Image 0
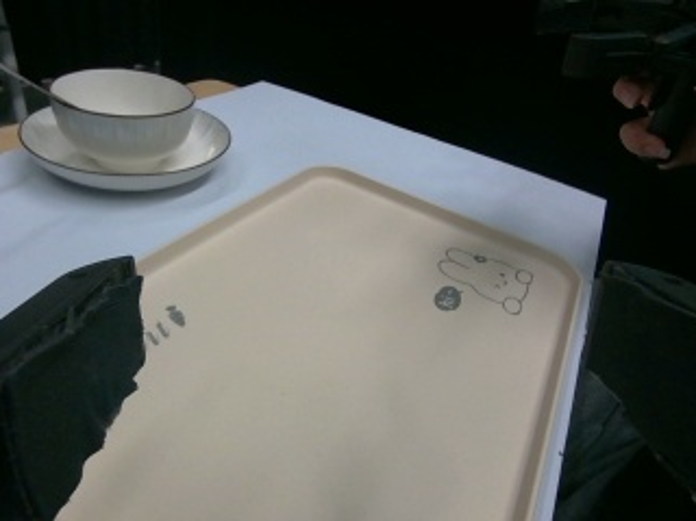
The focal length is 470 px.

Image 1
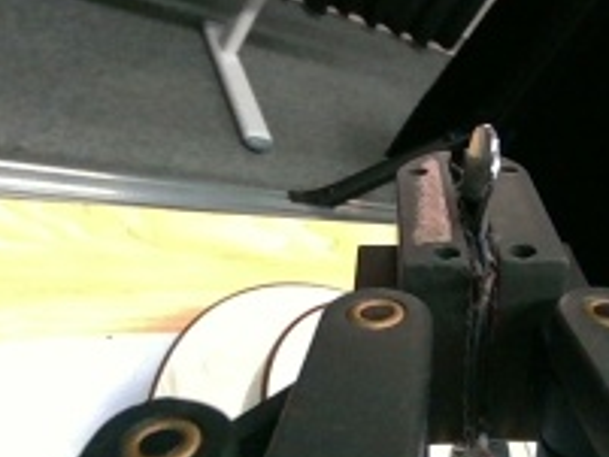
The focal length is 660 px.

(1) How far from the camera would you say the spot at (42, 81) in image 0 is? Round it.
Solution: 210 centimeters
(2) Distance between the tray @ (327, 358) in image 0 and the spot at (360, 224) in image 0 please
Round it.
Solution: 16 centimeters
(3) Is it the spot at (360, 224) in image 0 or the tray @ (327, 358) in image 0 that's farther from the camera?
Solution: the spot at (360, 224) in image 0
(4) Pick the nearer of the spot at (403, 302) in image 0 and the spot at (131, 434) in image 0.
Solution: the spot at (131, 434) in image 0
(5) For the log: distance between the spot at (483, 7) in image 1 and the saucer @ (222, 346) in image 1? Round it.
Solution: 251 centimeters
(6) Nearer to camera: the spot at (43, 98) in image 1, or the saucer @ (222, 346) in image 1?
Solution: the saucer @ (222, 346) in image 1
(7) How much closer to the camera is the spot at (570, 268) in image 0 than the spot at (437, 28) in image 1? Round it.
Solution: 212 centimeters
